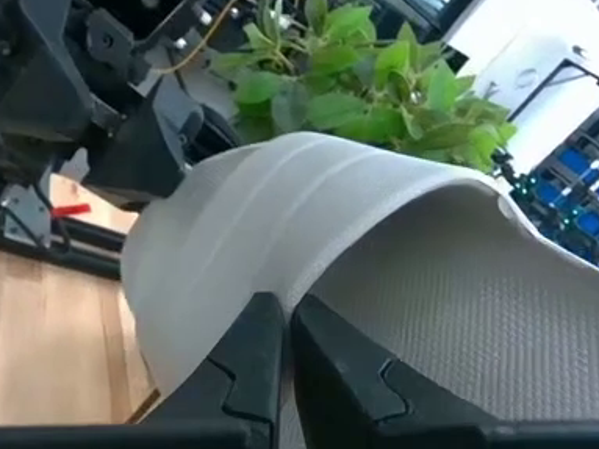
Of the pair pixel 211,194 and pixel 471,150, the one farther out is pixel 471,150.
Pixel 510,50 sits 485.6 cm from the camera.
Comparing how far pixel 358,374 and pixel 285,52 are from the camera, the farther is pixel 285,52.
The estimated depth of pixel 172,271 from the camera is 15.4 cm.
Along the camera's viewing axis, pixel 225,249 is 14.0 cm out.
